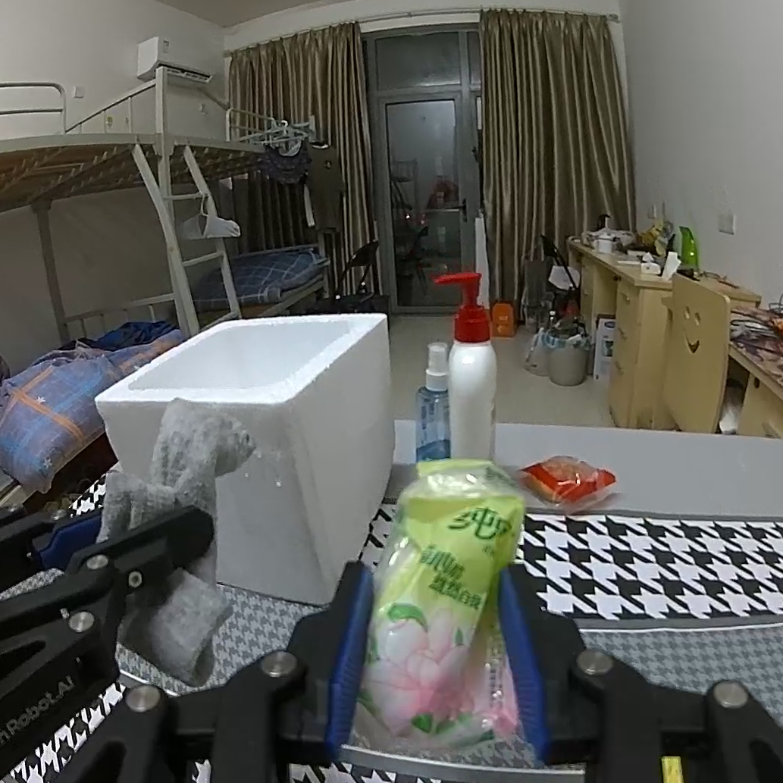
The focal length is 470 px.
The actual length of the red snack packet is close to 9 centimeters.
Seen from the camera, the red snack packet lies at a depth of 40 centimeters.
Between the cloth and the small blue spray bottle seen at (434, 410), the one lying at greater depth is the small blue spray bottle.
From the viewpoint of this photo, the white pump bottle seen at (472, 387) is 34 centimeters away.
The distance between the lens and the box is 24 centimeters.
